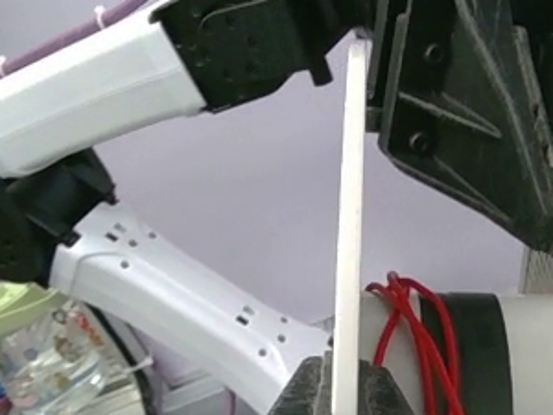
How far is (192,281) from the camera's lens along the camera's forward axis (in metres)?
0.549

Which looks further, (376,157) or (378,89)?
(376,157)

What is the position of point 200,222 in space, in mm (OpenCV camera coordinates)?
(-78, 17, 853)

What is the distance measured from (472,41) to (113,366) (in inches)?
31.55

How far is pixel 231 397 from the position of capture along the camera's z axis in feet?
2.775

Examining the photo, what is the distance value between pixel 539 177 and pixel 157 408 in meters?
0.727

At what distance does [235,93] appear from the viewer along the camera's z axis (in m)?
0.400

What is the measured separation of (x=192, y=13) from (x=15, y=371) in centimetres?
69.6

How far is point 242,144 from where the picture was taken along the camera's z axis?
2.668ft

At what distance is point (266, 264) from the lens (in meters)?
0.872

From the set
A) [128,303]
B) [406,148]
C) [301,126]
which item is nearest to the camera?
[406,148]

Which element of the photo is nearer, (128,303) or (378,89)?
(378,89)

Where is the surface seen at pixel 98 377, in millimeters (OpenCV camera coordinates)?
(-210, 204, 962)

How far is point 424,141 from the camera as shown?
274 mm

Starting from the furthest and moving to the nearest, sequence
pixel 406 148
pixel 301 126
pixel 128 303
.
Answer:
pixel 301 126
pixel 128 303
pixel 406 148

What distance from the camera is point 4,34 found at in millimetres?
757

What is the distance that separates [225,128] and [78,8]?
170 mm

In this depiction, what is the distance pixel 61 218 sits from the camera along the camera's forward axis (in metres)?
0.541

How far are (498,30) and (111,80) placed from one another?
9.89 inches

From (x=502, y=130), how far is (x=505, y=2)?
0.038 meters

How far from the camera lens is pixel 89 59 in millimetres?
440

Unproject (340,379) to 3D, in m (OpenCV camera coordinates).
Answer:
(0.010, 0.026, 0.117)

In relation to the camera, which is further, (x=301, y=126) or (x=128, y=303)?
(x=301, y=126)
